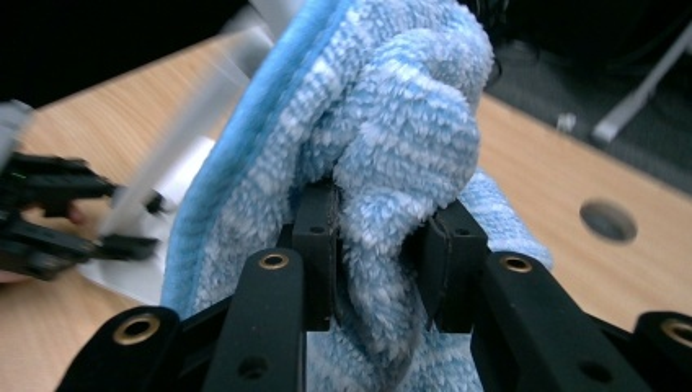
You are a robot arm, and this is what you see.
Distance of the cloth seen at 384,164 from the lens? Answer in metres.
Answer: roughly 0.088 meters
depth of the spot at 580,203
Answer in metres.
Answer: roughly 0.344 meters
Tell me the distance from the viewpoint to the spot at 106,115. Answer in metres.
Answer: roughly 0.429 meters
Which is at a greater distance from the camera, the spot at 410,226 or the spot at 660,62?
Answer: the spot at 660,62
What's the distance to the spot at 541,214 from the camera position? Answer in metres.
Answer: roughly 0.336 meters
The spot at 428,35 — depth? Answer in metres.
Answer: roughly 0.092 meters
how far away is the spot at 469,79 from the camera in this shot
Answer in metres.
Answer: roughly 0.095 meters
